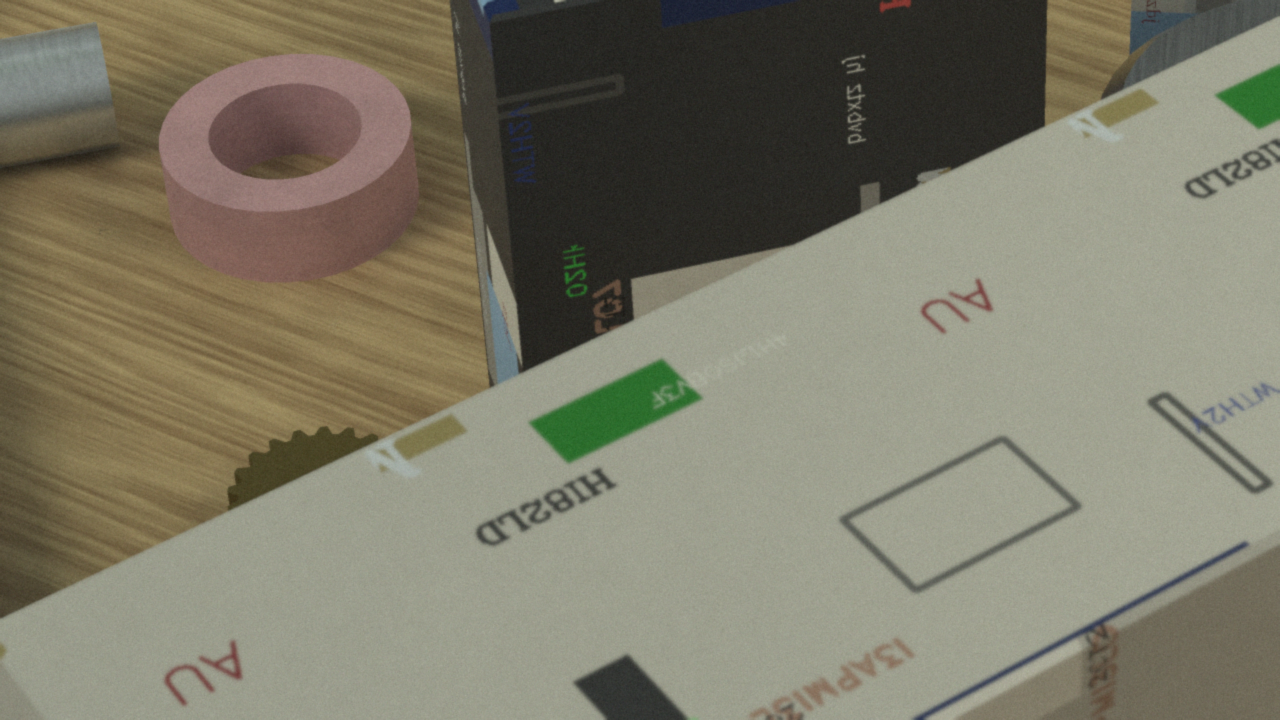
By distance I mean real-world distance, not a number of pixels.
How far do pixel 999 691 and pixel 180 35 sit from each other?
1.901ft

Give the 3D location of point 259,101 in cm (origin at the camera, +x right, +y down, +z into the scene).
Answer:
(-8.0, -5.5, 84.0)

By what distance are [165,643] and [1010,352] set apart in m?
0.08

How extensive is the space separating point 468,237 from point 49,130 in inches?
3.64

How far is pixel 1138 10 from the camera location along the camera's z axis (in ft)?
2.34

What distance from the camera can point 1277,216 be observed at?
14.66 inches

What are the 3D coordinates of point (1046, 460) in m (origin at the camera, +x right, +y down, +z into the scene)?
(0.036, 0.009, 0.349)

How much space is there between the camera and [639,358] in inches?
14.26

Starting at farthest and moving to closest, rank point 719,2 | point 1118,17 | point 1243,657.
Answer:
1. point 1118,17
2. point 719,2
3. point 1243,657

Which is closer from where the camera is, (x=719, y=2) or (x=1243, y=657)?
(x=1243, y=657)

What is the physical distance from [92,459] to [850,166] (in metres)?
0.21

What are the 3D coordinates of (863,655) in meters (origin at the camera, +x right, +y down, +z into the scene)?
(0.019, 0.025, 0.333)

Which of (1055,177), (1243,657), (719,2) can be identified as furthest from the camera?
(719,2)

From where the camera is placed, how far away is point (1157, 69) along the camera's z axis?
68.0cm

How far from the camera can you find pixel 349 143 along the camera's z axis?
2.766 ft

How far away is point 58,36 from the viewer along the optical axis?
0.84 m

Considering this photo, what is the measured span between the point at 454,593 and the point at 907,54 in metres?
0.30

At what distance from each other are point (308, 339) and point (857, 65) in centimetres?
21.3

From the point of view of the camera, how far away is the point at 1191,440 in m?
0.35

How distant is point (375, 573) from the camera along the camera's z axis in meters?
0.34

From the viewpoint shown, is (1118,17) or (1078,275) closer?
(1078,275)

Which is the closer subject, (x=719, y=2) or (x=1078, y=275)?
(x=1078, y=275)

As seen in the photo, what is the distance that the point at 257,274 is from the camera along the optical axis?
32.26 inches
